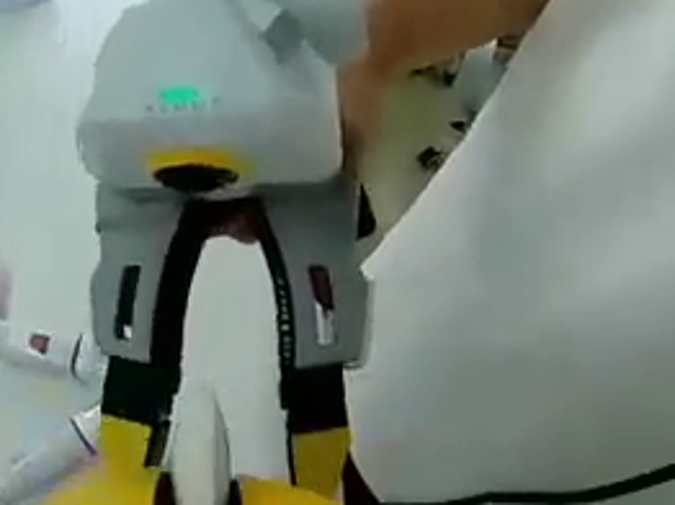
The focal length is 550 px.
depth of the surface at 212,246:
444 mm.
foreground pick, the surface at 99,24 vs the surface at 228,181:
The surface at 228,181.
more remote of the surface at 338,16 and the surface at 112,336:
The surface at 112,336.
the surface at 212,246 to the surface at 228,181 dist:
312 mm.
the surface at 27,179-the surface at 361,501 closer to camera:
The surface at 361,501.
